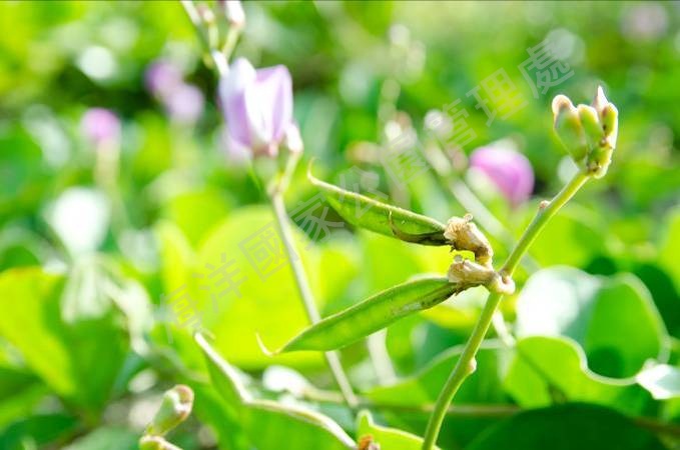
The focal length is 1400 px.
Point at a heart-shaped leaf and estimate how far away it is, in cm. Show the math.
Position in the image: (593, 317)
Opposite edges: (523, 289), (661, 343)
Apparent span = sqrt((661 - 523)**2 + (343 - 289)**2) = 148 px
Actual span ~ 4.7 cm
Distance from the camera = focal length * actual span / apparent span = 1400 * 4.7 / 148 = 44.5 cm
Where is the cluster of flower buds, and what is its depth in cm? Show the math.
Position in the image: (588, 131)
Opposite edges: (563, 95), (604, 173)
Apparent span = sqrt((604 - 563)**2 + (173 - 95)**2) = 88 px
Actual span ~ 2.0 cm
Distance from the camera = focal length * actual span / apparent span = 1400 * 2.0 / 88 = 31.8 cm
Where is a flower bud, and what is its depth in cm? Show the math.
Position in the image: (257, 106)
Opposite edges: (246, 60), (264, 155)
Apparent span = sqrt((264 - 246)**2 + (155 - 60)**2) = 97 px
Actual span ~ 2.9 cm
Distance from the camera = focal length * actual span / apparent span = 1400 * 2.9 / 97 = 41.9 cm
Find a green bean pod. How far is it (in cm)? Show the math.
Position in the image: (374, 315)
Opposite edges: (279, 351), (462, 285)
Apparent span = sqrt((462 - 279)**2 + (351 - 285)**2) = 195 px
Actual span ~ 4.6 cm
Distance from the camera = focal length * actual span / apparent span = 1400 * 4.6 / 195 = 33.0 cm
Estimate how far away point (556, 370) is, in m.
0.410
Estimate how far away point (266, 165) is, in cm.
42.5
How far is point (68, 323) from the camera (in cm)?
47.4
